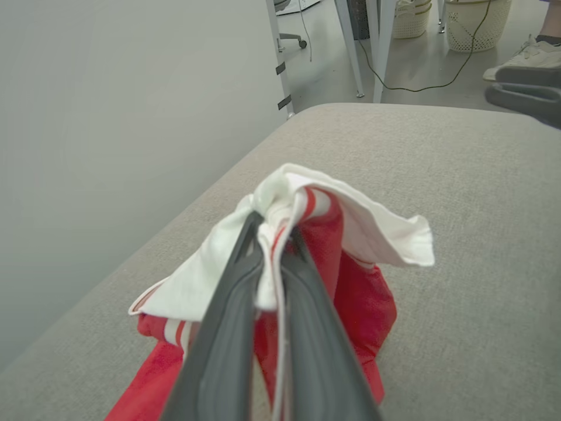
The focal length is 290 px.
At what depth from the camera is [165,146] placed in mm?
579

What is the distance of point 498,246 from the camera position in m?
0.29

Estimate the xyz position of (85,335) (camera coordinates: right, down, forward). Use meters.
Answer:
(-0.192, 0.125, 0.267)

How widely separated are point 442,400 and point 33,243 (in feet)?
1.93

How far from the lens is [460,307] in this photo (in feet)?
0.82

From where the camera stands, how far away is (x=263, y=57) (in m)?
0.71

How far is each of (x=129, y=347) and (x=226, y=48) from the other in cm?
61.2

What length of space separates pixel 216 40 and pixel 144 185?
34.9 centimetres

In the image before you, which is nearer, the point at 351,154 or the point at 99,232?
the point at 351,154

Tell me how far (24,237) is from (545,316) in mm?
668

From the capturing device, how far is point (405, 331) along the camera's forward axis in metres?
0.24

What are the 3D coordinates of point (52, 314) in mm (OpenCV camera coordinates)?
(-419, 194, 490)

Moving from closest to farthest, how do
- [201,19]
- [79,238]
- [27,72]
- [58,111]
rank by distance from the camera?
[27,72] < [58,111] < [79,238] < [201,19]

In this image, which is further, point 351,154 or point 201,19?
point 201,19

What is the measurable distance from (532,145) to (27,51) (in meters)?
0.72

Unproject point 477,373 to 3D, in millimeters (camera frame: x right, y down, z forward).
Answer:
(140, 117, 213)

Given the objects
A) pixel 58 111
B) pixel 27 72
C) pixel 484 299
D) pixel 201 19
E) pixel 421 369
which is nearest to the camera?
pixel 421 369

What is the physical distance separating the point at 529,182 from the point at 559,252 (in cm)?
10.9

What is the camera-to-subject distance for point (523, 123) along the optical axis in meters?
0.44

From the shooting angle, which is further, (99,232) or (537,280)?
(99,232)

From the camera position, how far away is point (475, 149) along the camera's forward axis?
1.354ft

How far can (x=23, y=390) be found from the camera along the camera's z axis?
0.760 feet

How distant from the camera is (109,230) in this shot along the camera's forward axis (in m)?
0.54
